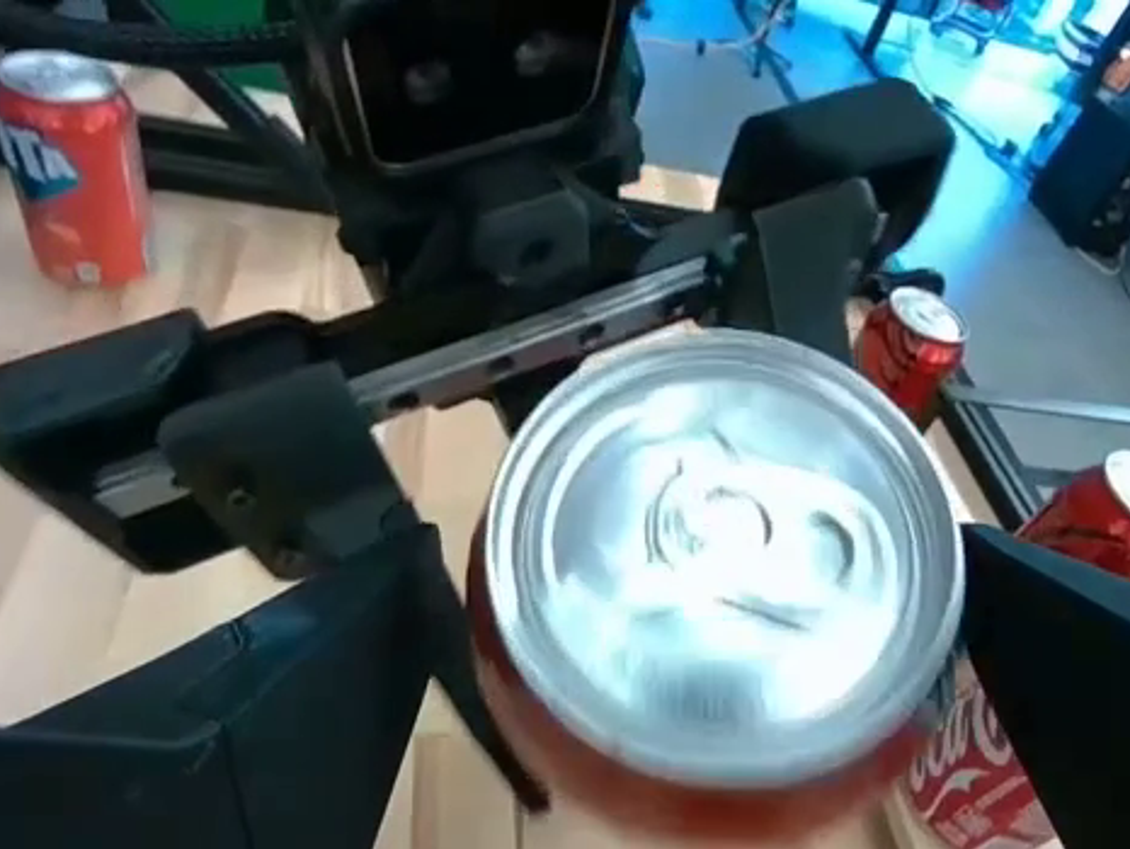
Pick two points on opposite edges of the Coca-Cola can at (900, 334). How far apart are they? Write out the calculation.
True size ≈ 6.1 cm
Edge pixels: (874, 309), (944, 376)
Size in the image = sqrt((944 - 874)^2 + (376 - 309)^2) = 97 px
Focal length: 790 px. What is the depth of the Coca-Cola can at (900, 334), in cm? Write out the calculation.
Distance = focal length * true size / size in the image = 790 * 6.1 / 97 = 49.7 cm
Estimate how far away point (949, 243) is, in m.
3.021
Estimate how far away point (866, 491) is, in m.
0.096
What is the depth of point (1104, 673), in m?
0.077
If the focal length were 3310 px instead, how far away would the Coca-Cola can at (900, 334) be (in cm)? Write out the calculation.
Distance = focal length * true size / size in the image = 3310 * 6.1 / 97 = 208.2 cm
